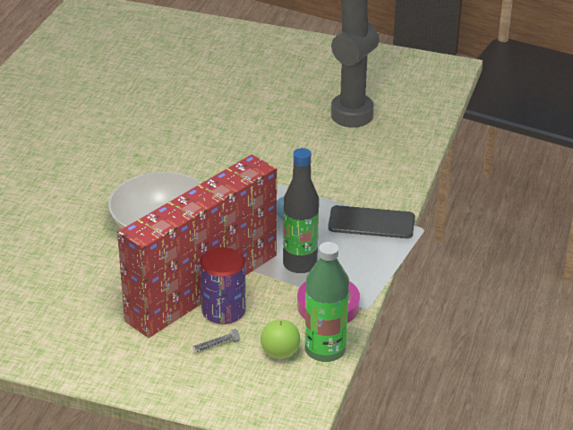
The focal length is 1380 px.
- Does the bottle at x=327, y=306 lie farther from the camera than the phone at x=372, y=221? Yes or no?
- No
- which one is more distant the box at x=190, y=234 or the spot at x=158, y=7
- The spot at x=158, y=7
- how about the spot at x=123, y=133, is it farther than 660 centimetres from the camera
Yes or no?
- No
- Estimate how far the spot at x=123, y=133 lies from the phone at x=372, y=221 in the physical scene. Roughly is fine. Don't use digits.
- Fifty-six centimetres
